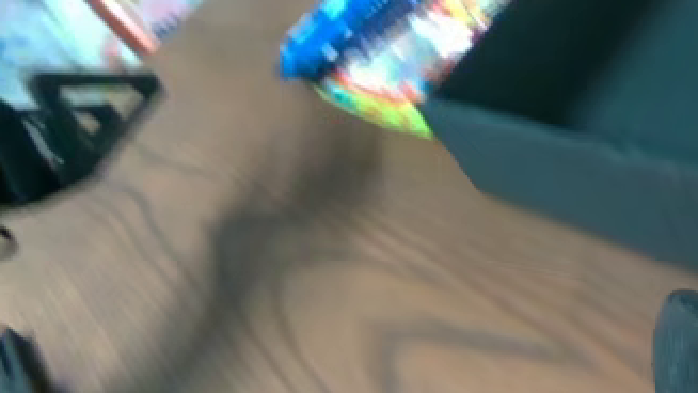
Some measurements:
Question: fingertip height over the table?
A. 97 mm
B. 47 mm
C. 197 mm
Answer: C

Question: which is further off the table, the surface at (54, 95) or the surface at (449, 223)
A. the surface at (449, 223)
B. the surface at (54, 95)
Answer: B

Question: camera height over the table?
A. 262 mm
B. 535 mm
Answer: A

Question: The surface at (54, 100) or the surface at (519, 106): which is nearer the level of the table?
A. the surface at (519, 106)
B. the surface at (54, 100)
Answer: A

